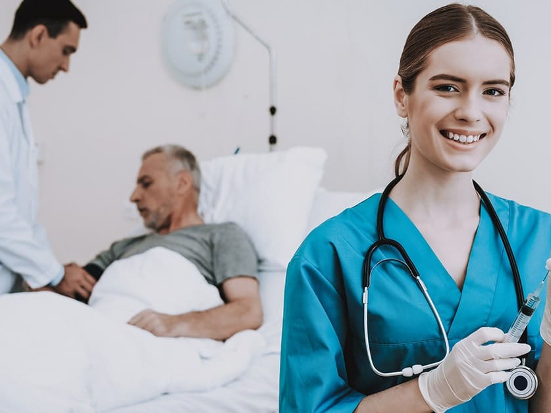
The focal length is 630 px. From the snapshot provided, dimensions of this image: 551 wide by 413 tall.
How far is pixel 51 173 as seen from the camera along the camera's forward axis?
10.1 feet

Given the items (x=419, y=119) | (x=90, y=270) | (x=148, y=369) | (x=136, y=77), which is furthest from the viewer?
(x=136, y=77)

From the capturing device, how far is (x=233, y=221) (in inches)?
78.9

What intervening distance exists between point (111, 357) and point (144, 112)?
5.39 ft

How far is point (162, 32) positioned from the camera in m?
2.64

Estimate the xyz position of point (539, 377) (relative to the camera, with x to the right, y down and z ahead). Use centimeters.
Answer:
(35, 23, 83)

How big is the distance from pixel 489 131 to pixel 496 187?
3.07ft

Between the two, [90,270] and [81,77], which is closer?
[90,270]

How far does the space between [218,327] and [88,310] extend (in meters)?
0.36

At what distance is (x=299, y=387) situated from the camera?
850 mm

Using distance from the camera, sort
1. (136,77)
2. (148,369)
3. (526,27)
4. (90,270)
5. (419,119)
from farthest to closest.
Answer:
1. (136,77)
2. (90,270)
3. (526,27)
4. (148,369)
5. (419,119)

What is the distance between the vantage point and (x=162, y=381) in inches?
51.2

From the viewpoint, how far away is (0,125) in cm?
180

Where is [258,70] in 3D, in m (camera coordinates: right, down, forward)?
(-0.06, -0.50, 2.33)

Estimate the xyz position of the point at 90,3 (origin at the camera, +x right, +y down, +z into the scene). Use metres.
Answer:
(-0.84, -0.92, 2.87)

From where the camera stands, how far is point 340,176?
2.11m

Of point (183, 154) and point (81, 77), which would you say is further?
point (81, 77)

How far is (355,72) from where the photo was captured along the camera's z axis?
2.00 meters

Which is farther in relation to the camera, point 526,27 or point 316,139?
point 316,139

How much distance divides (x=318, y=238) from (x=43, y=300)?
768mm

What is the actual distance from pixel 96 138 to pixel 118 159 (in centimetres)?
16

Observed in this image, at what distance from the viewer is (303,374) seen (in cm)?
85

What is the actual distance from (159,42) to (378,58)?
1.12m
